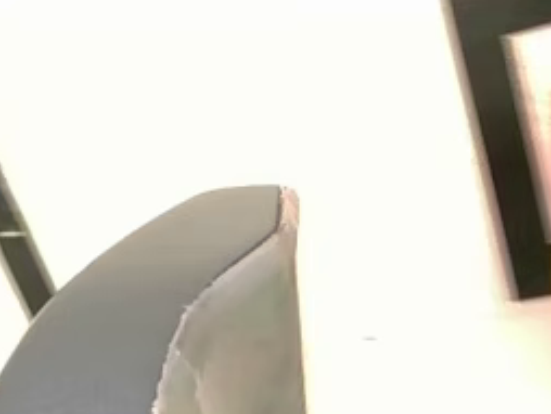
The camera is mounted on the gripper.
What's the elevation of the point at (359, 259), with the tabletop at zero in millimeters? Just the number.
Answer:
0
